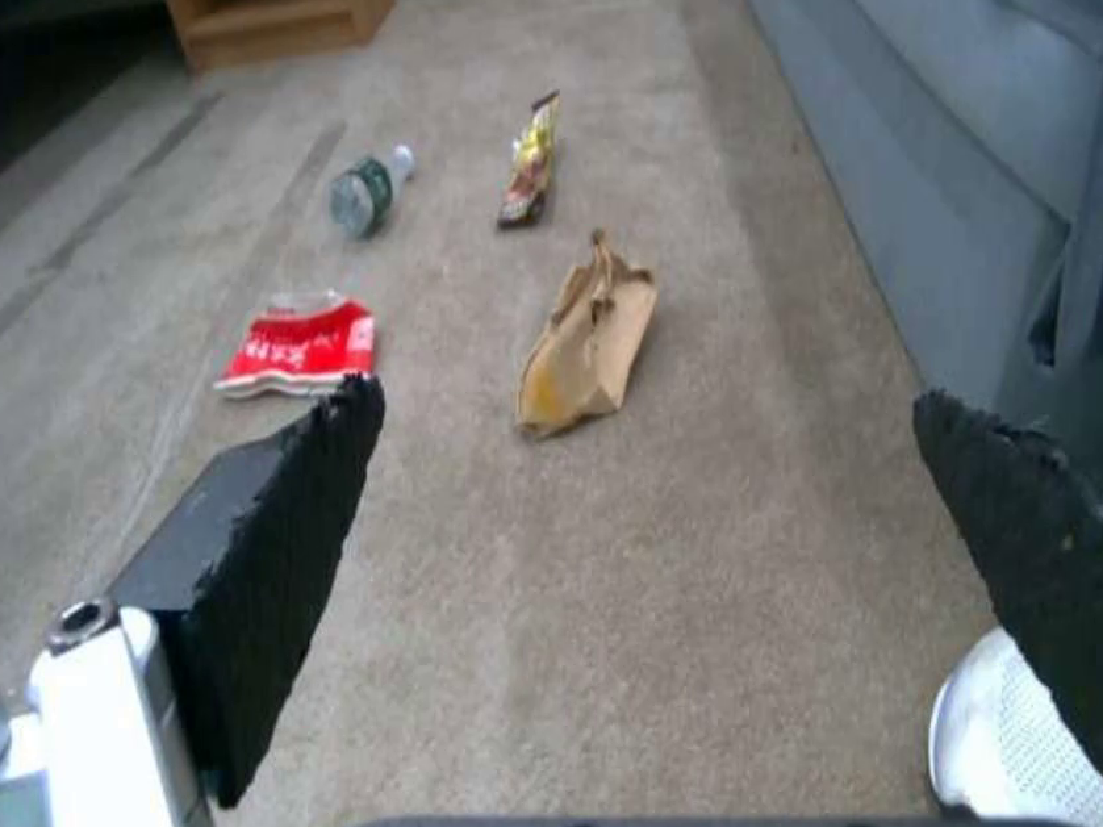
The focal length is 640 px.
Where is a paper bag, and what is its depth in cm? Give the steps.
Location: (580, 360)
Edges: (549, 323), (631, 362)
Apparent span = √((631 - 549)² + (362 - 323)²) = 91 px
True span ≈ 8.9 cm
Distance from the camera = focal length × true span / apparent span = 640 × 8.9 / 91 = 62.6 cm
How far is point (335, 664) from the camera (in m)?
0.475
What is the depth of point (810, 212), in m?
0.772
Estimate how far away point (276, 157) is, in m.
1.081
